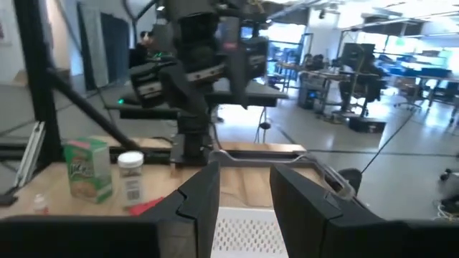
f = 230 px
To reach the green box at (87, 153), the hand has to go left.
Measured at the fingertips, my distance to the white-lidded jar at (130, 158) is 38.2 cm.
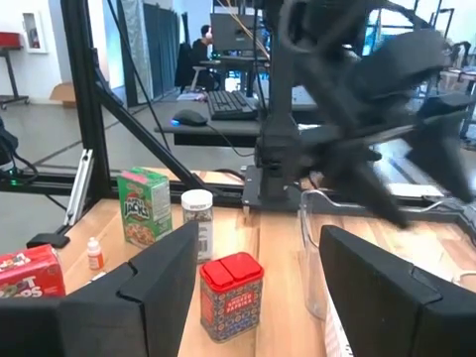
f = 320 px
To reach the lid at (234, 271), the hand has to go left.
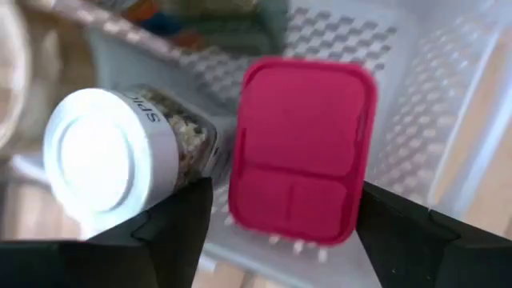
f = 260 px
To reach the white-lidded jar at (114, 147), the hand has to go left.
